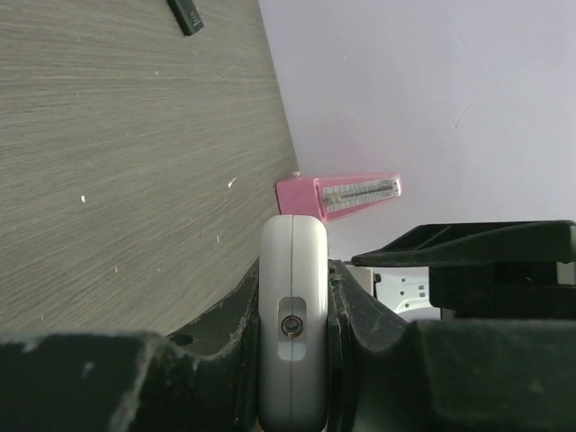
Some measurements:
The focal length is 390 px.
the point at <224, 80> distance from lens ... 54.7 cm
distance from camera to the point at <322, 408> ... 8.4 cm
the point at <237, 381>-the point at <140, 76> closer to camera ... the point at <237, 381>
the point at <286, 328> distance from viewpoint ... 8.5 cm
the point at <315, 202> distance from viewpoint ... 64.3 cm
